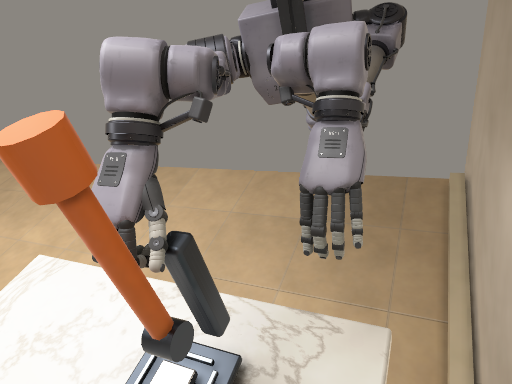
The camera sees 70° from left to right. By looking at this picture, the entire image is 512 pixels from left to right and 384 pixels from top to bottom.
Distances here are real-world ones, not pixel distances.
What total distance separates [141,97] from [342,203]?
0.26m

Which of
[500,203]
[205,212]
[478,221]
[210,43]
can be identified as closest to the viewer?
[210,43]

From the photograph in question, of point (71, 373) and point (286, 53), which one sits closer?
point (286, 53)

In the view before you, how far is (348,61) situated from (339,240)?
216 millimetres

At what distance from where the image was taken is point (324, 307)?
1608 millimetres

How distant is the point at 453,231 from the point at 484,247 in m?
0.48

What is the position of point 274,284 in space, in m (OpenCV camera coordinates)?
(0.090, 0.451, 1.769)

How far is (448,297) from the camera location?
149.2 cm

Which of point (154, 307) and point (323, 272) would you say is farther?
point (323, 272)

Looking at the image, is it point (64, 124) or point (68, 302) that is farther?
point (68, 302)

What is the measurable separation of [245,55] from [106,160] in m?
0.67

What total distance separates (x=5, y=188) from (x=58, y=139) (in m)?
3.75

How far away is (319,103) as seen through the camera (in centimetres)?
45.5

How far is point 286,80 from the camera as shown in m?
0.49

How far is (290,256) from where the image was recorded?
1.89 metres

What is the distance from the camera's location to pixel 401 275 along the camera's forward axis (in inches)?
64.89

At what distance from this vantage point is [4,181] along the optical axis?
11.302 ft

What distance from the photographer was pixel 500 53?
1.18 meters

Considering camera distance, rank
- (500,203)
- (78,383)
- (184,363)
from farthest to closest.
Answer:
(500,203) > (78,383) > (184,363)

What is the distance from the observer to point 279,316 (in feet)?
1.98

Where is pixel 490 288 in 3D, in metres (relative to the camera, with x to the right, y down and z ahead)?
(0.690, 0.284, 1.067)

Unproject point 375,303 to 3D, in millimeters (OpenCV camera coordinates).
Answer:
(516, 482, 1567)

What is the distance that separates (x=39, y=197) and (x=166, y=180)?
2.58 m
